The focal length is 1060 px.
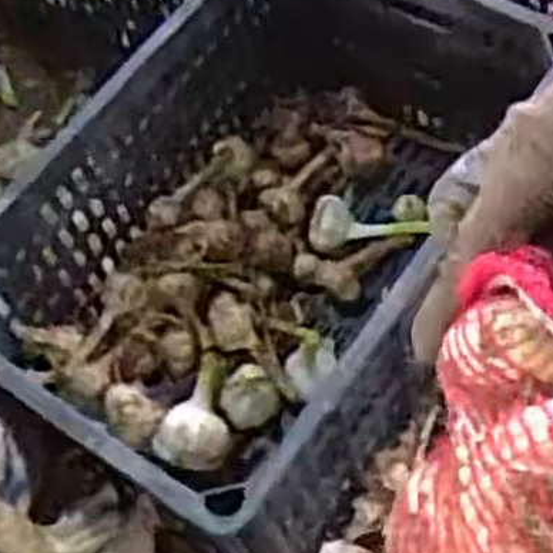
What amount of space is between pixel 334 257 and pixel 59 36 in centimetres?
41.8

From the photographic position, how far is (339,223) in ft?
2.979

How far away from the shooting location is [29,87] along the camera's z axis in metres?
1.109

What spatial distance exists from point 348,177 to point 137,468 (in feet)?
1.264

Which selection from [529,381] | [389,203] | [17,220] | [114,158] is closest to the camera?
[529,381]

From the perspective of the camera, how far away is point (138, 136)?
84.6 cm

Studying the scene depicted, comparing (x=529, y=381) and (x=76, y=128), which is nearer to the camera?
(x=529, y=381)

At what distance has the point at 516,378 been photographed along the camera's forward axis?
0.303m

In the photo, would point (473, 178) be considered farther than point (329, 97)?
No

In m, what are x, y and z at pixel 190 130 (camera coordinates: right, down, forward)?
(-0.072, -0.122, 0.879)

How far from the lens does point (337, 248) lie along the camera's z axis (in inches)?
35.97

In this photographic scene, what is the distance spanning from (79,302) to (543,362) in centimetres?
62.8

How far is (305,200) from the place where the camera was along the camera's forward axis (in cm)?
93.7

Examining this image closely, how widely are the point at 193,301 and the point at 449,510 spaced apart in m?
0.568

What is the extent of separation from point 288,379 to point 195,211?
0.162 meters

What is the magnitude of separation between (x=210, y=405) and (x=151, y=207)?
0.567 feet

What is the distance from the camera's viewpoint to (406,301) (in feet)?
2.163

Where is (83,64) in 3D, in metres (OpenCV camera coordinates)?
(-0.210, -0.230, 1.139)

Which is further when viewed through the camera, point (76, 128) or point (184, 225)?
point (184, 225)

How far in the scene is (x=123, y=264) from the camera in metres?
0.870

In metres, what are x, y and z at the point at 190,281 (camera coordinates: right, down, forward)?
(-0.070, 0.004, 0.866)

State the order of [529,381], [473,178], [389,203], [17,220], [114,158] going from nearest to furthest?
[529,381] → [473,178] → [17,220] → [114,158] → [389,203]

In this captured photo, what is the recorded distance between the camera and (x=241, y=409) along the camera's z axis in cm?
83.8
